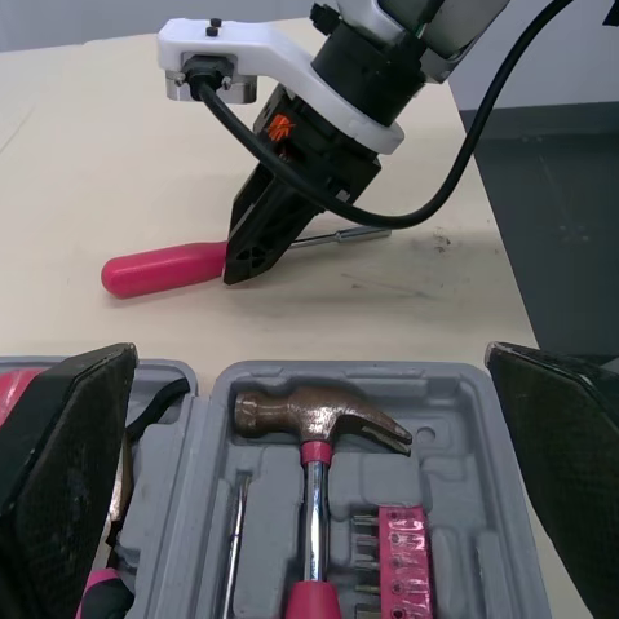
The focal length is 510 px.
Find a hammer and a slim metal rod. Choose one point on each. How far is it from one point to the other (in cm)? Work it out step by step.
Hammer: at (314, 412), depth ≈ 21.0 cm
Slim metal rod: at (314, 514), depth ≈ 18.6 cm
Offset across the image ≈ 3.3 cm
Depth offset = 21.0 - 18.6 = 2.4 cm
Straight-line distance = √(offset across the image² + depth offset²) = √(3.3² + 2.4²) = 4.1 cm
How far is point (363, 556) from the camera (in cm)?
18.0
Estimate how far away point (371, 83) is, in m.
0.212
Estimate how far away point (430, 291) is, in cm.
27.9
